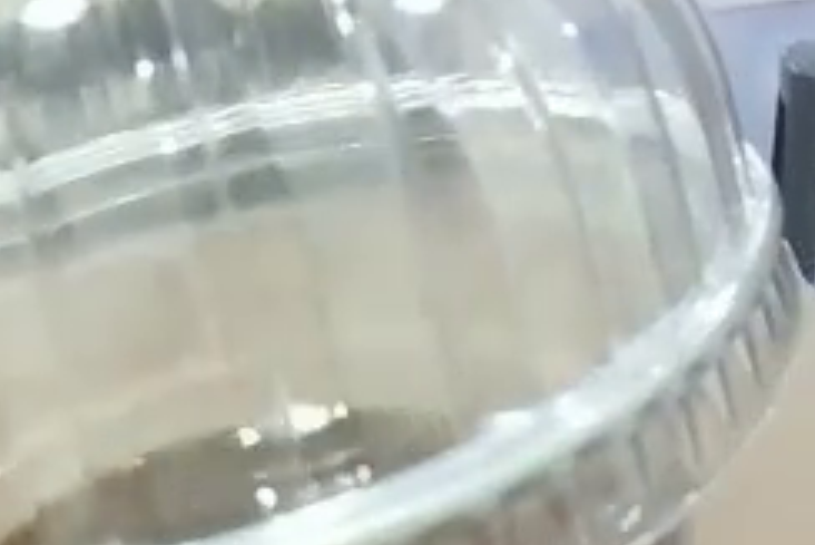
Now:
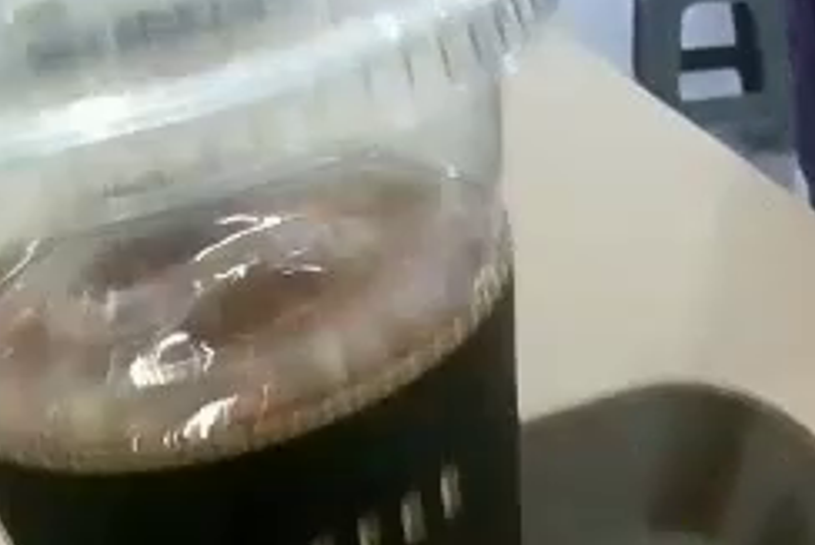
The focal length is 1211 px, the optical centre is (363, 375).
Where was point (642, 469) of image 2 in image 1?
out of view
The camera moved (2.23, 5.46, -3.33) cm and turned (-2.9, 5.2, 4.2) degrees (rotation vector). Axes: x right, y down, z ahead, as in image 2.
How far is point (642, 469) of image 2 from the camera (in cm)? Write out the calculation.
In image 1: out of view, so can't triangulate
Depth by eye ≈ 25.8 cm
